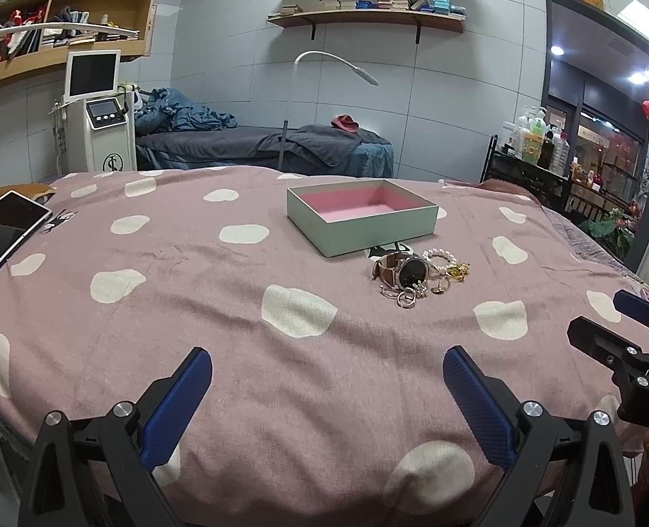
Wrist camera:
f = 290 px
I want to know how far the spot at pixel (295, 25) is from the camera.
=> 143.6 cm.
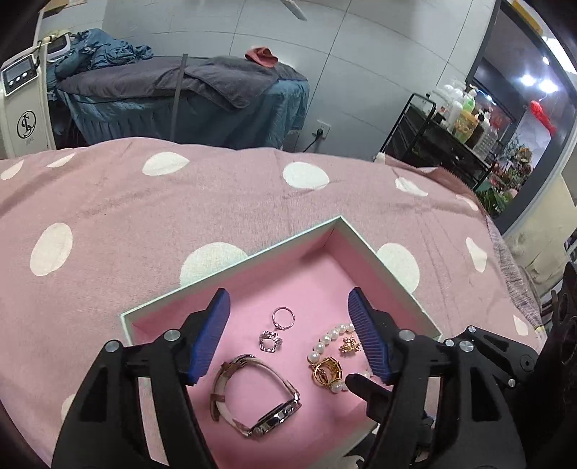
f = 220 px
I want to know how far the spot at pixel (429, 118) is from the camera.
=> 57.3 cm.
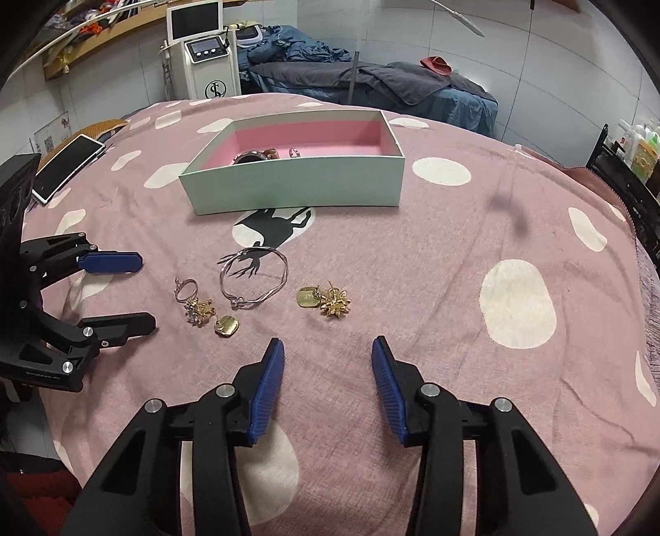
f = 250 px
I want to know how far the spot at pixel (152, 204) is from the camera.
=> 22.9 cm.
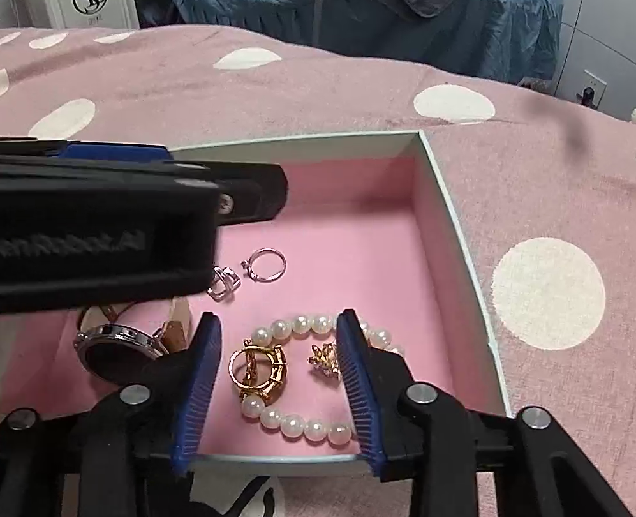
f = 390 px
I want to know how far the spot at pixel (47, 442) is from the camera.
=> 6.0 cm.
